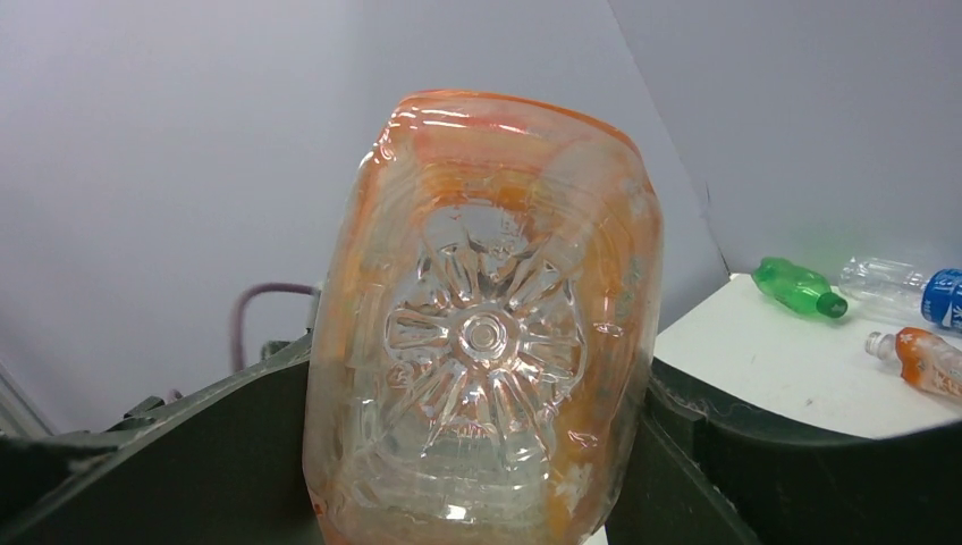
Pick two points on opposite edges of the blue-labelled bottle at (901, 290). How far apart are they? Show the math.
Real size: about 7.2 cm
Edge pixels: (898, 321), (905, 263)
Size in the image = sqrt((905 - 898)^2 + (321 - 263)^2) = 58 px
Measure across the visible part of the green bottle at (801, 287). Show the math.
Real size: about 6.1 cm
Edge pixels: (790, 309), (810, 271)
Size in the image = sqrt((810 - 790)^2 + (309 - 271)^2) = 43 px
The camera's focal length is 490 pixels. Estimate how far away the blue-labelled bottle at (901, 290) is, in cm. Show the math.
Distance from the camera = focal length * real size / size in the image = 490 * 7.2 / 58 = 60.8 cm
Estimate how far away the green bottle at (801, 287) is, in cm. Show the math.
Distance from the camera = focal length * real size / size in the image = 490 * 6.1 / 43 = 69.5 cm
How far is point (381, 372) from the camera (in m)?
0.093
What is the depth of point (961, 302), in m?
0.522
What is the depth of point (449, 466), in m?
0.091
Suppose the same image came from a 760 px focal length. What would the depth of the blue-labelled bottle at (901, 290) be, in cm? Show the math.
Distance from the camera = focal length * real size / size in the image = 760 * 7.2 / 58 = 94.3 cm
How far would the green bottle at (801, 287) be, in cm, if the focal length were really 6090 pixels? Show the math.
Distance from the camera = focal length * real size / size in the image = 6090 * 6.1 / 43 = 863.9 cm
